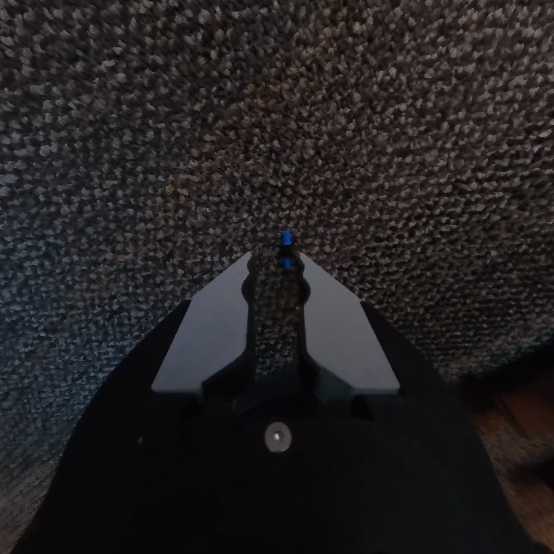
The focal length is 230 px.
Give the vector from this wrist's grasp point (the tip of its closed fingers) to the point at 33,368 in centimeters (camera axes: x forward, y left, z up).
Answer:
(3.9, 20.0, -8.9)

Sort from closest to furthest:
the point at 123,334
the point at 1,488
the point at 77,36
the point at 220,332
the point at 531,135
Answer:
the point at 220,332
the point at 77,36
the point at 531,135
the point at 123,334
the point at 1,488

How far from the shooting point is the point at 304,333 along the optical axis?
79mm

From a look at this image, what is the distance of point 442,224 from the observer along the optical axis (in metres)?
0.147

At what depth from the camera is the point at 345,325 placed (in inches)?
3.29

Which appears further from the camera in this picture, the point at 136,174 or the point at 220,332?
the point at 136,174

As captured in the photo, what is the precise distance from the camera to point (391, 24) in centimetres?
10.6

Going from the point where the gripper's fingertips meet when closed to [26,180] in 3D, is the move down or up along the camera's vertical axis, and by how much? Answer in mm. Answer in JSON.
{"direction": "up", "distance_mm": 41}

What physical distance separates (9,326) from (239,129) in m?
0.220

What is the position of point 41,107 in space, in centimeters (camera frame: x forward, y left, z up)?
(11.7, 11.9, 8.5)

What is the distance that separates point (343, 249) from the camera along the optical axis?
15.4 centimetres

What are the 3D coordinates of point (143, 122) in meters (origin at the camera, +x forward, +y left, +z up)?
(0.121, 0.070, 0.080)

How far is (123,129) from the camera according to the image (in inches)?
4.81

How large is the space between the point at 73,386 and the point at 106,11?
25.4 centimetres

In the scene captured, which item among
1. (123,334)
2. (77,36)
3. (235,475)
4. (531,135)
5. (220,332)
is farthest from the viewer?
(123,334)

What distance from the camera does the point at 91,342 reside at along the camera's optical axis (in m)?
0.182

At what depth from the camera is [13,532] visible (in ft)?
1.018

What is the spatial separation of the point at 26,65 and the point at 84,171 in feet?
0.154

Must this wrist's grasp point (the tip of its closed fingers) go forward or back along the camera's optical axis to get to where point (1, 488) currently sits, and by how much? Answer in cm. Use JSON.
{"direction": "forward", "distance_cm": 11.2}

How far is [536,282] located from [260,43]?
23.0 centimetres

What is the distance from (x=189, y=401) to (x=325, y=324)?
49 mm

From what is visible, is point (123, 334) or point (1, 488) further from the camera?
point (1, 488)

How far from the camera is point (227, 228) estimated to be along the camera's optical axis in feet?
0.481

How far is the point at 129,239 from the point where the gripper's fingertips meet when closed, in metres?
0.094

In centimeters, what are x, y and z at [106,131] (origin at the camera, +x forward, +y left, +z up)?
(12.2, 9.0, 7.7)

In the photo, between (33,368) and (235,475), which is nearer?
(235,475)

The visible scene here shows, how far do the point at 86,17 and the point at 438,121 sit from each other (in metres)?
0.174
